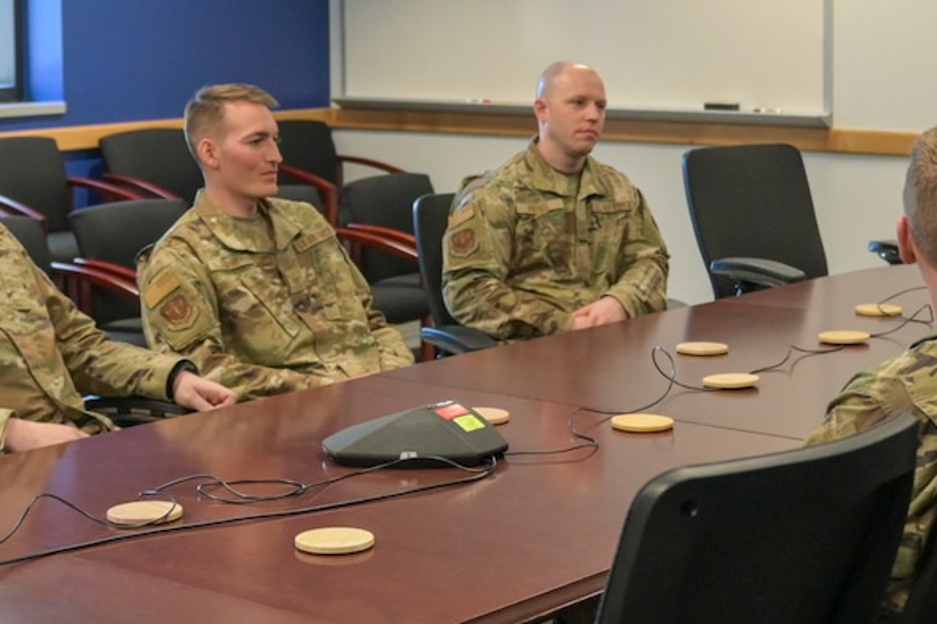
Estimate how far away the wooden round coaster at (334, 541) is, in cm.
260.4
